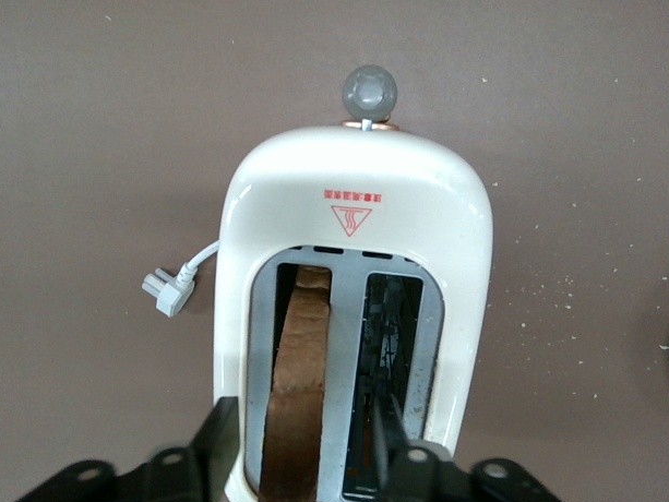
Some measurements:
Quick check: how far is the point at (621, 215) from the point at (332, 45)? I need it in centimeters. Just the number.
25.7
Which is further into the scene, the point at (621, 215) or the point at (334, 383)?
point at (621, 215)
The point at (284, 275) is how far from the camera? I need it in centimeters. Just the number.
20.2
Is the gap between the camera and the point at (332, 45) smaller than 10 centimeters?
No.
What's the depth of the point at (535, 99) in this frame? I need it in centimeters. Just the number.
31.1
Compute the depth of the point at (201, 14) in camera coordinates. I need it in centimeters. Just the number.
31.5
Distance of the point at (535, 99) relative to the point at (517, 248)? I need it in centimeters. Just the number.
11.3
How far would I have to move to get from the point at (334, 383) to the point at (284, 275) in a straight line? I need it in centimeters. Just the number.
5.9
